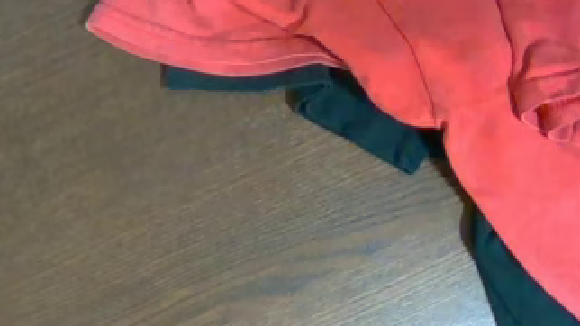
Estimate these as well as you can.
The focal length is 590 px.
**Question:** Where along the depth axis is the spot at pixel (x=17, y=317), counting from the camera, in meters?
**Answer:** 0.305

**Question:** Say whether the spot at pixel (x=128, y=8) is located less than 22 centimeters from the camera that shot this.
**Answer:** no

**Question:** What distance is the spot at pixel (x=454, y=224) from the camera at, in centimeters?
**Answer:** 34.9

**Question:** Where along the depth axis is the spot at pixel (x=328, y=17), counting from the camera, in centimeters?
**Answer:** 33.2

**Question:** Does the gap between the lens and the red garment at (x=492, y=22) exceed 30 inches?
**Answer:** no

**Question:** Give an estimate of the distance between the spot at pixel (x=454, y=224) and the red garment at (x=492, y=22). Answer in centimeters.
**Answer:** 11.5

